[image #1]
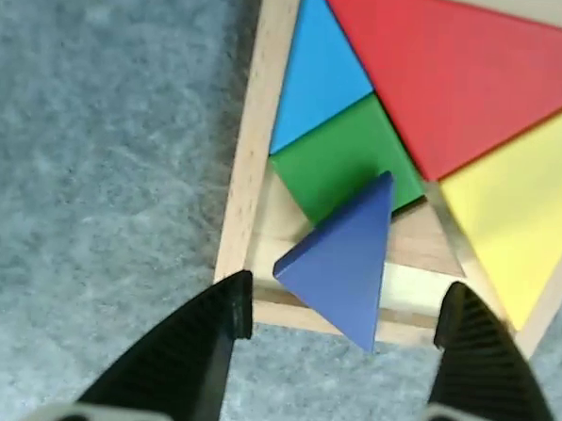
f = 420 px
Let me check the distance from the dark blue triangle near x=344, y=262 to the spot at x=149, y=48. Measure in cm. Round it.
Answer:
8
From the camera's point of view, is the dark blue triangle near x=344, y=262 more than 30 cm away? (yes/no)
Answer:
no
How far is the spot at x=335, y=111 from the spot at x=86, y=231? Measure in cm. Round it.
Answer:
9
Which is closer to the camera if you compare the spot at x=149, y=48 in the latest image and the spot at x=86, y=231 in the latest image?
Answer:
spot at x=149, y=48 in the latest image
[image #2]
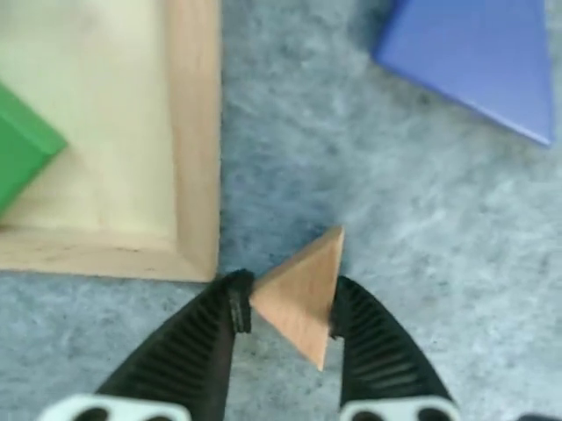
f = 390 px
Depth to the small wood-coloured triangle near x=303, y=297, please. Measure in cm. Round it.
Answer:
11
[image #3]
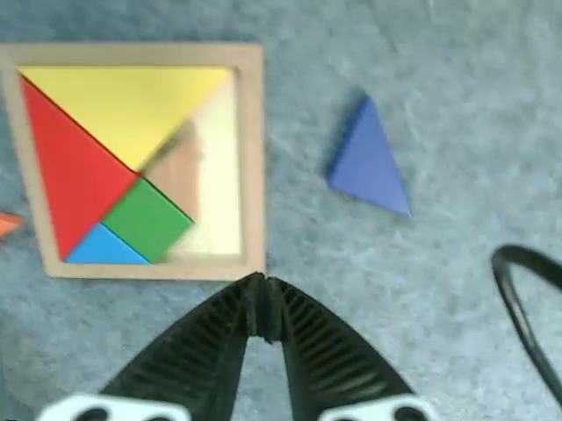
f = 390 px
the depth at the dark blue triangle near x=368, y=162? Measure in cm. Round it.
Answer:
19
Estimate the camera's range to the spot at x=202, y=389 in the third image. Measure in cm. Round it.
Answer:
8
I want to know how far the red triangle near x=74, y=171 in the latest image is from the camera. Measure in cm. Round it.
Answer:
19
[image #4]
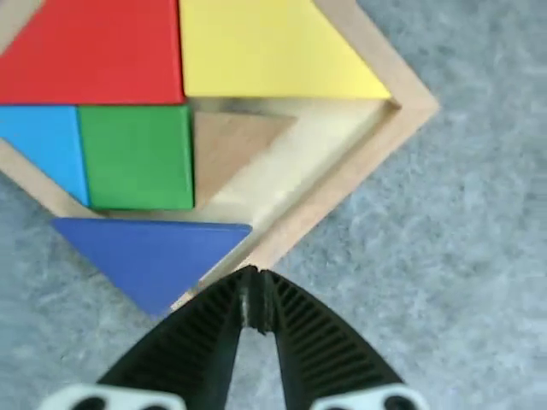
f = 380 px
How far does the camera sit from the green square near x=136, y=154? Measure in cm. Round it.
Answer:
13
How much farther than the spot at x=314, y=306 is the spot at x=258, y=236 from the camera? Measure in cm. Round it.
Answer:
4
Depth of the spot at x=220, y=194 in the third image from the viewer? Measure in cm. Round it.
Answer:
20
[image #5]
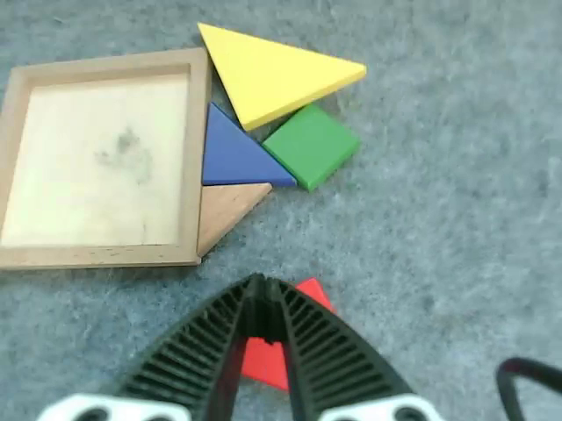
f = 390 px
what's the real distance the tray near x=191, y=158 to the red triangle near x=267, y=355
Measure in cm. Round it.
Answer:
10
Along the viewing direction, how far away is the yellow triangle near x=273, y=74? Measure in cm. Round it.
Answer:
20
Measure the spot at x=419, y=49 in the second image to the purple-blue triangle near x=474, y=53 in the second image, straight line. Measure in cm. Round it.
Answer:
1
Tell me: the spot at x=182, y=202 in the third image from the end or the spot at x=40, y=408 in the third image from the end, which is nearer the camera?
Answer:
spot at x=182, y=202 in the third image from the end
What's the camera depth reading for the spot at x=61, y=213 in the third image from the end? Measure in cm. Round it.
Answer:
20
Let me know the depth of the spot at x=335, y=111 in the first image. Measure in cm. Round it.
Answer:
12
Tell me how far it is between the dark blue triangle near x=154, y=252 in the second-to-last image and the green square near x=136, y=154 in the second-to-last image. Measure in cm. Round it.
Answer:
3
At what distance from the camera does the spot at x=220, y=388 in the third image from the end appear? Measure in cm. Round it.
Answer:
8
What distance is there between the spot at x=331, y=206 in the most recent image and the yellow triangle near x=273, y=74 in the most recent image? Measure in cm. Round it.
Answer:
7
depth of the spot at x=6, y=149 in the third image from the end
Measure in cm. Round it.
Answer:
20
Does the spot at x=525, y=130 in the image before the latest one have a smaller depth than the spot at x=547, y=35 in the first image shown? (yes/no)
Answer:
no
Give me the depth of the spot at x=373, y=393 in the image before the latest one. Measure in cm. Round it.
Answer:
8
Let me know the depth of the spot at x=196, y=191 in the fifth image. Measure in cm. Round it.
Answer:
19
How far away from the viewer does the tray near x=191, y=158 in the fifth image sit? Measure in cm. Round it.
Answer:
20
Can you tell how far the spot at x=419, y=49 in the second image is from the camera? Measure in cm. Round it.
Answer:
8
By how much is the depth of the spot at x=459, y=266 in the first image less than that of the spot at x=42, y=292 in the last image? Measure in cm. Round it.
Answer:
5
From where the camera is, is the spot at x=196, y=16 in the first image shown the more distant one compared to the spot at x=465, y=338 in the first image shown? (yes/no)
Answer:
yes
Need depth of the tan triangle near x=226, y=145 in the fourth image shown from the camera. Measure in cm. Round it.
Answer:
13
